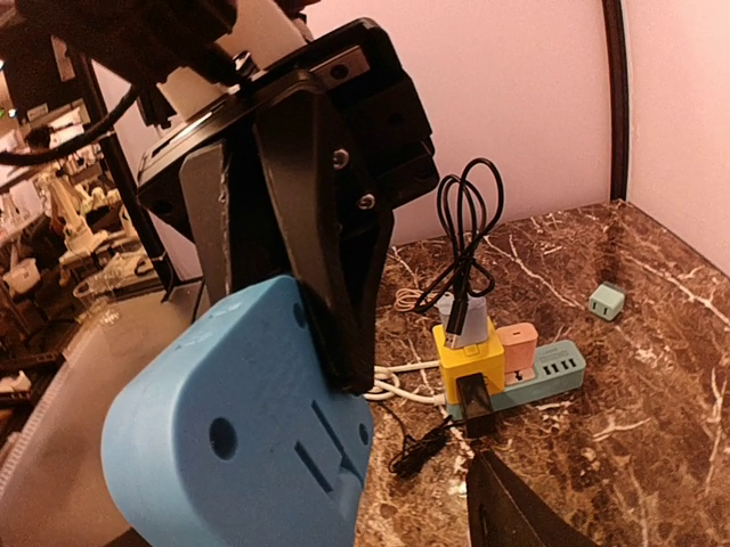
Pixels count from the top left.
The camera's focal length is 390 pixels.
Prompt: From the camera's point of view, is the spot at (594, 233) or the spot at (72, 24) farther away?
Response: the spot at (594, 233)

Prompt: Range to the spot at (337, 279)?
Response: 9.2 cm

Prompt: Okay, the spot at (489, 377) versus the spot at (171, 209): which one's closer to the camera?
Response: the spot at (171, 209)

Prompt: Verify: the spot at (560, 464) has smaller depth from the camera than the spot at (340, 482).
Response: no

